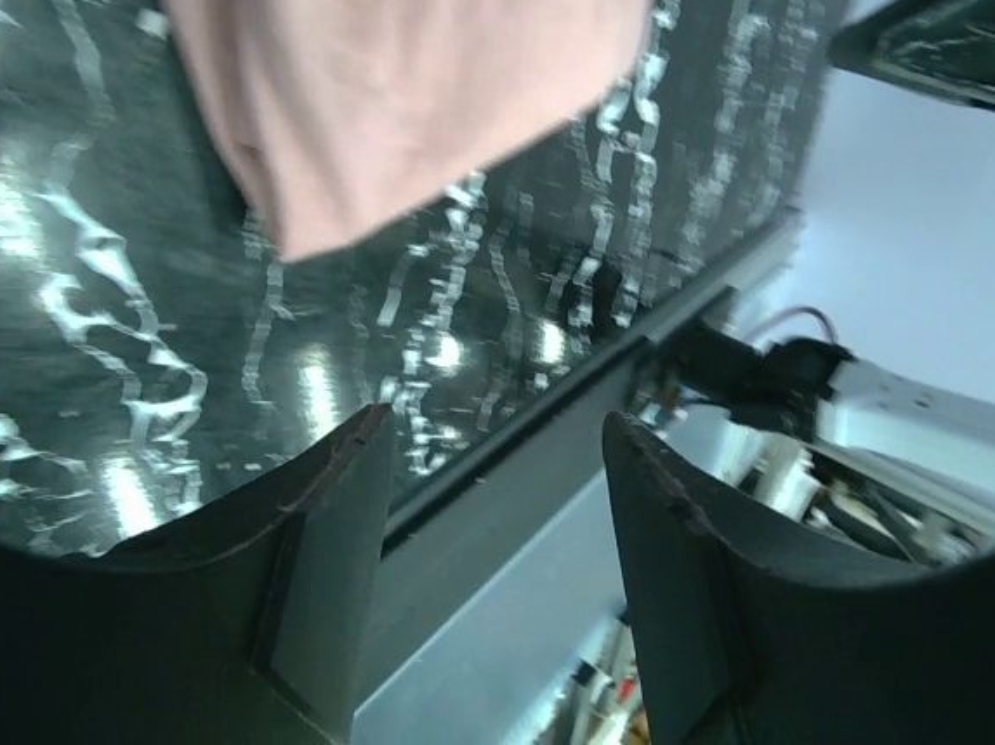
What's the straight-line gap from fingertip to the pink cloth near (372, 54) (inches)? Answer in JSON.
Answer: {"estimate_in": 5.3}
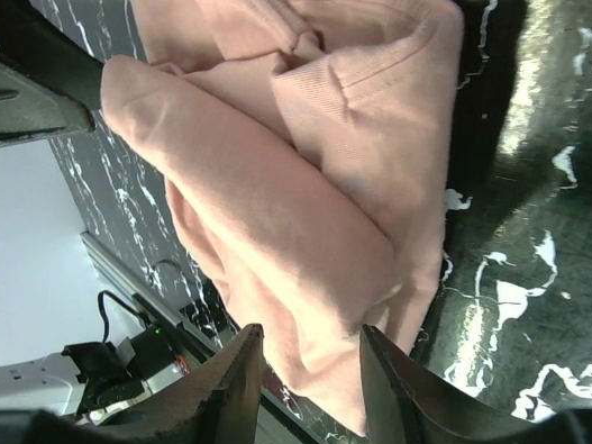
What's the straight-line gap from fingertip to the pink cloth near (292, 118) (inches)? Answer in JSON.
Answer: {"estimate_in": 3.6}
